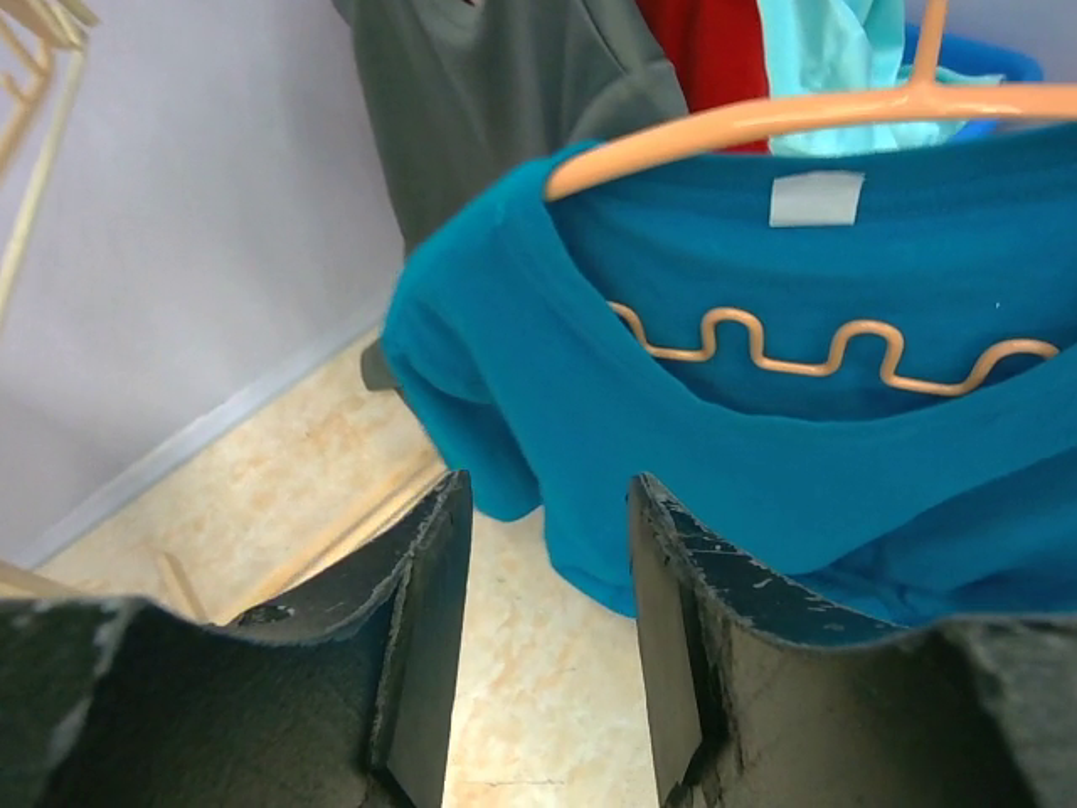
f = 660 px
Question: For my lab report, what is the width of the small white label?
Answer: 1.6 centimeters

Question: From the image, estimate how long the small white label really is.
A. 2.5 centimeters B. 4.2 centimeters
Answer: A. 2.5 centimeters

